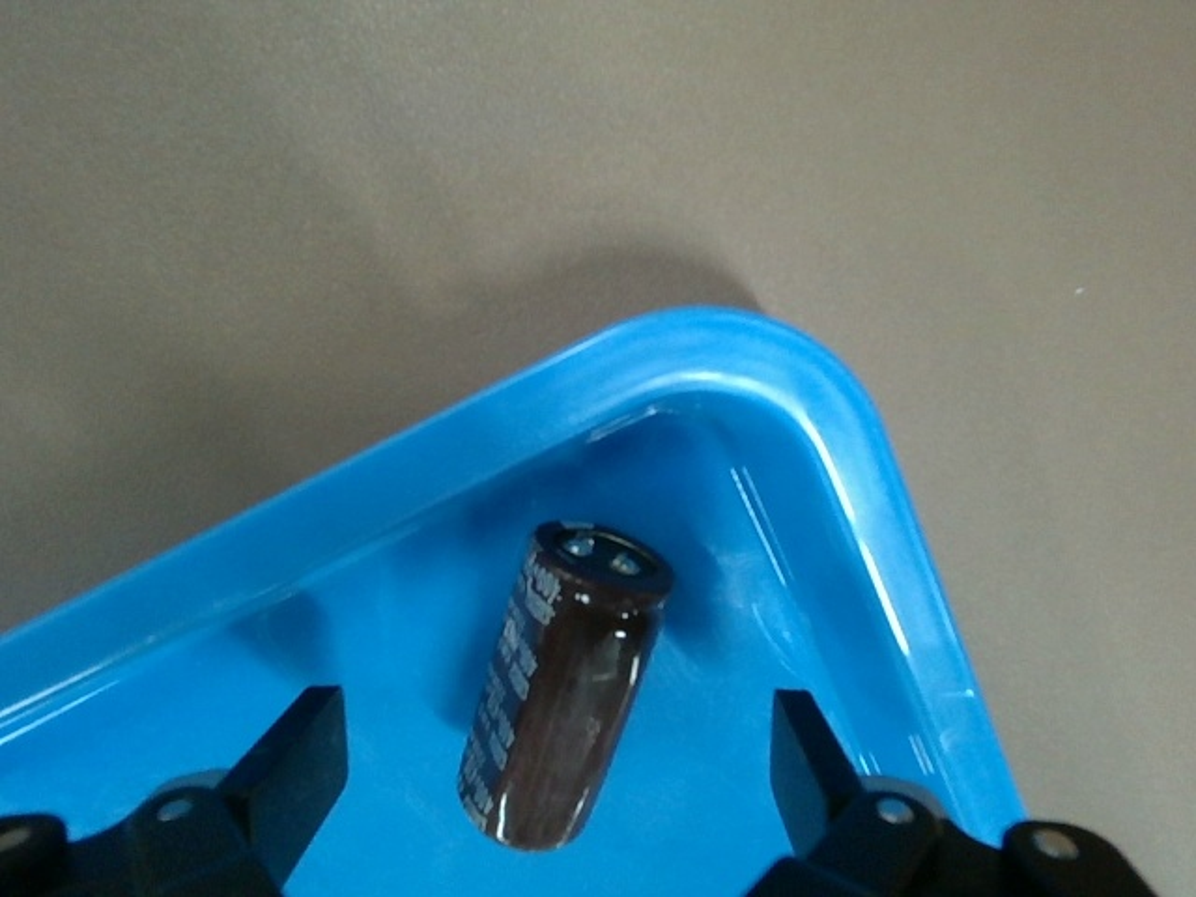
The camera sees the capacitor at a depth of 13.4 cm.
The capacitor has a width of 3.0 cm.
End to end, the capacitor spans about 6.6 cm.
